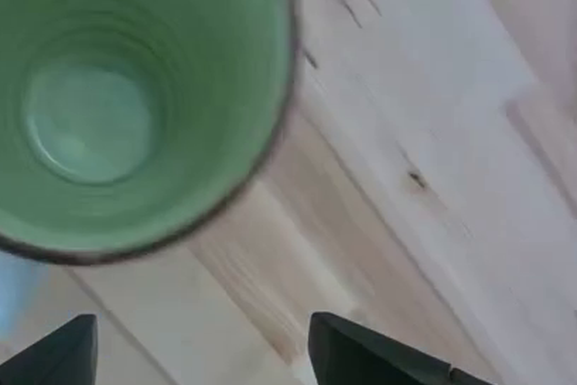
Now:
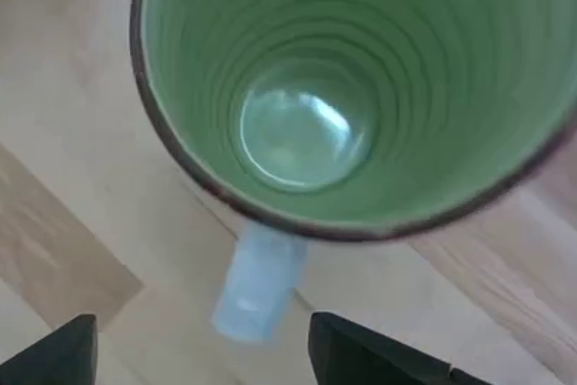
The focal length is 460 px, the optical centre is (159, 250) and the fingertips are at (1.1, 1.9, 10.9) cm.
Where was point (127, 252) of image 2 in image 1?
out of view
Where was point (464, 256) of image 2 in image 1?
[222, 252]
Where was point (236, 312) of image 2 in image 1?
out of view
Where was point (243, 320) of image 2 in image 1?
out of view
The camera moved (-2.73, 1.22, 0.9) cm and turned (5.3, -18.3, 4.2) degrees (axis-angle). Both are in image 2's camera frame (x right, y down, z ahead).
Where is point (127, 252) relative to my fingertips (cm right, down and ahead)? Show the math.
Match in image 1: out of view, so can't triangulate
Depth ≈ 20.2 cm
Right of the camera = (x - centre x) × depth / focal length = (127 - 159) × 20.2 / 460 = -1.4 cm
Down from the camera = (y - centre y) × depth / focal length = (252 - 250) × 20.2 / 460 = 0.1 cm
Offset = (right, down, depth) - fingertips = (-1.4, 0.1, 20.2) - (1.1, 1.9, 10.9) = (-2.5, -1.8, 9.3) cm
Between the fingers? no
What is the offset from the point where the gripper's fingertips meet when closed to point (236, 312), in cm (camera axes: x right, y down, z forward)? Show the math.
Match in image 1: out of view, so can't triangulate
Depth ≈ 11.4 cm
Right of the camera = (x - centre x) × depth / focal length = (236 - 159) × 11.4 / 460 = 1.9 cm
Down from the camera = (y - centre y) × depth / focal length = (312 - 250) × 11.4 / 460 = 1.5 cm
Offset = (right, down, depth) - fingertips = (1.9, 1.5, 11.4) - (1.1, 1.9, 10.9) = (0.8, -0.4, 0.5) cm
Between the fingers? maybe
